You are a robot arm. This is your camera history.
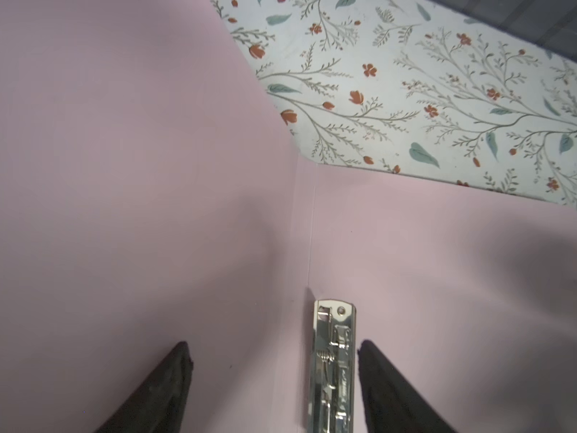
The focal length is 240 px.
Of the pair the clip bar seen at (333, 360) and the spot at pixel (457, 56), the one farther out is the spot at pixel (457, 56).
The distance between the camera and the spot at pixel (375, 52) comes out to 26.8 cm.
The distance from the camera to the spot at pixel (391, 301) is 18.1 cm.
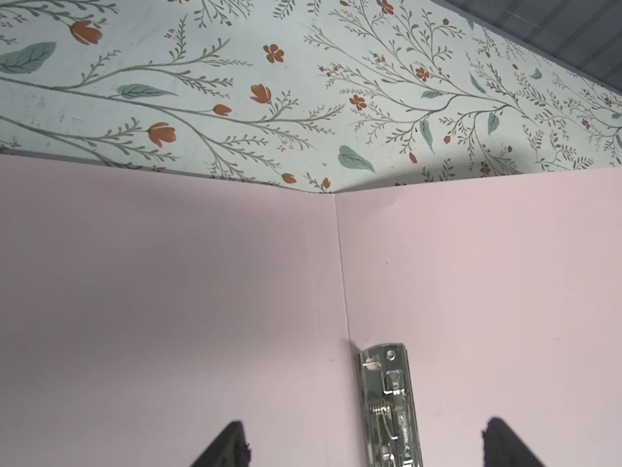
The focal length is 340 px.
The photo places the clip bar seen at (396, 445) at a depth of 19.2 cm.
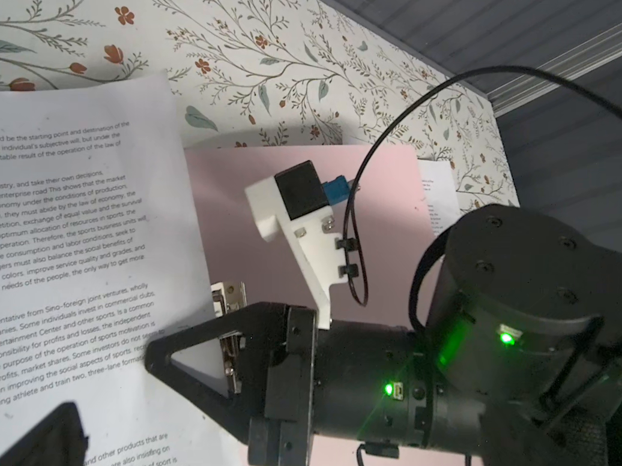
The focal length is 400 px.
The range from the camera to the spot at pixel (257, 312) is 22.0 cm.
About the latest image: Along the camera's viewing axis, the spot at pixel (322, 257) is 23.6 cm out.
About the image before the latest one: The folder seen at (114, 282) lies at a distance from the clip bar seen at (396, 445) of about 17.6 cm.
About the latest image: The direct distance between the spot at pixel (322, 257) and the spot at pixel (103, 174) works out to 16.1 cm.
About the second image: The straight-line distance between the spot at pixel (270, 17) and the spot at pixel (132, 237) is 19.7 cm.
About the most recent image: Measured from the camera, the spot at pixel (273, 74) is 41.4 cm away.
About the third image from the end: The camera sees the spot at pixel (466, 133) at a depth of 25.8 cm.
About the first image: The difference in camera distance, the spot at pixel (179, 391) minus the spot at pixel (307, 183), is -11.9 cm.
